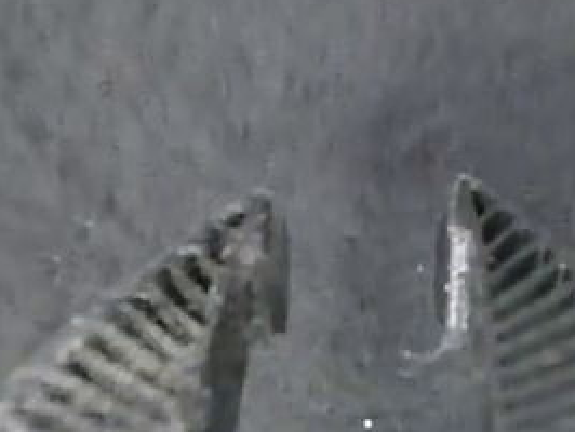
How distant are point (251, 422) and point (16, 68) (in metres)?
0.061

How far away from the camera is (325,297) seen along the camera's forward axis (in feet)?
0.468

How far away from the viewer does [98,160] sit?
14.1 cm

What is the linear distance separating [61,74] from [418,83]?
0.162 ft

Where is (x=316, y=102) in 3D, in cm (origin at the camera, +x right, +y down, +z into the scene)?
(0.4, -1.6, 13.4)

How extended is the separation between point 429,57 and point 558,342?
47 millimetres

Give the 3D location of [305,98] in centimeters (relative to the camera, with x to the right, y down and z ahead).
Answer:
(0.2, -1.6, 13.4)

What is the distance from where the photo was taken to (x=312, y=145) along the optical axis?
136 millimetres

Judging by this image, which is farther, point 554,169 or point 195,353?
point 554,169

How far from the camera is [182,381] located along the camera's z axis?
9.7 cm

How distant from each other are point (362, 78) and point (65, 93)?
41mm

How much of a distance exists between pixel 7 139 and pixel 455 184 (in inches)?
2.47

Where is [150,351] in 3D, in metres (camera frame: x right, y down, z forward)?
(-0.013, 0.013, 0.101)

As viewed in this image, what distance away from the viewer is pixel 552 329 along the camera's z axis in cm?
10.0

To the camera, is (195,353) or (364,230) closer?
(195,353)

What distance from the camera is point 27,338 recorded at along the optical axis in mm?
150

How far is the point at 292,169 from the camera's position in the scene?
0.452 ft

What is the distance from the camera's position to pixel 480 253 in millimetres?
112

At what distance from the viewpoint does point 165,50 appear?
0.135 meters
